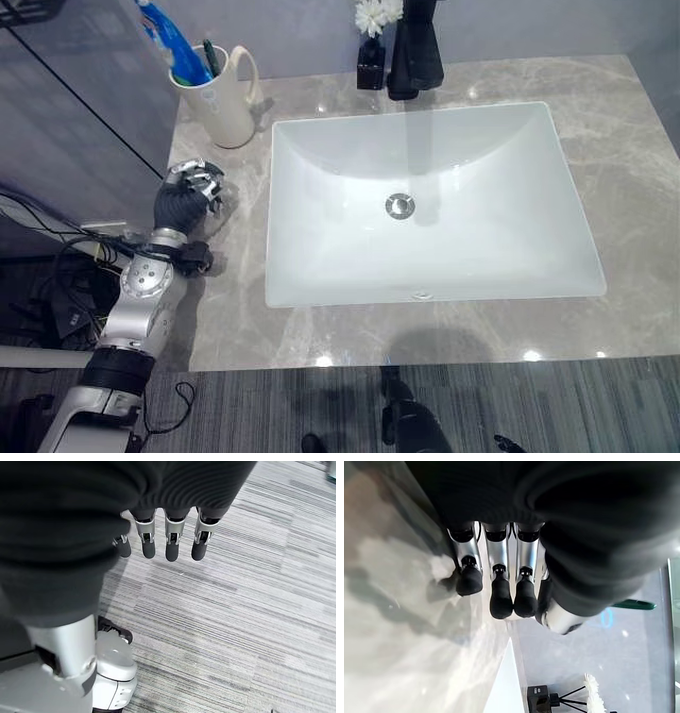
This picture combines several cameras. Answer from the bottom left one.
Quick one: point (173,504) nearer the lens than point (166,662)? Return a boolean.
True
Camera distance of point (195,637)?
Around 57 centimetres.
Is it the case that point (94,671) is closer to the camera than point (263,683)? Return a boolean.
True
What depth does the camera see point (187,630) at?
Around 57 centimetres.
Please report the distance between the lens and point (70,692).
Around 11 centimetres.
